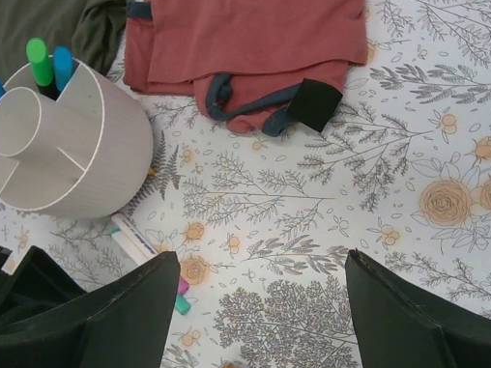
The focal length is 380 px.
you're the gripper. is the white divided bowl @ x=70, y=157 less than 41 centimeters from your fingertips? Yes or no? Yes
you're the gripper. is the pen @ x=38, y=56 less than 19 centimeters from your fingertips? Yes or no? No
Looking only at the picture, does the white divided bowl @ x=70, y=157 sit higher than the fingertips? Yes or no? Yes
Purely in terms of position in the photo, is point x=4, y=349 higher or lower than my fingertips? Lower
